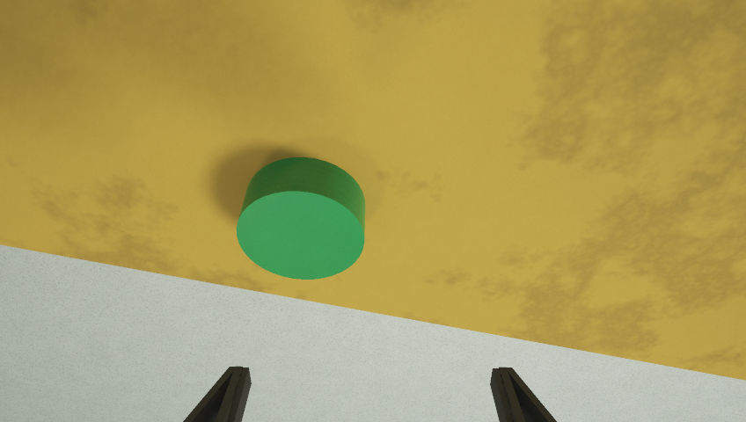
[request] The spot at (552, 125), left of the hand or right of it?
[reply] Right.
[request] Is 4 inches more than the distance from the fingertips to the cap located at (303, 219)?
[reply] Yes.
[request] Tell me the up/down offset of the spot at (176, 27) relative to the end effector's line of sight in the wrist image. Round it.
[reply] 3 inches up.
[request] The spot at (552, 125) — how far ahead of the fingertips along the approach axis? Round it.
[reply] 3 inches.
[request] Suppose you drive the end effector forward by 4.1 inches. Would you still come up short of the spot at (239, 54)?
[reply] No.
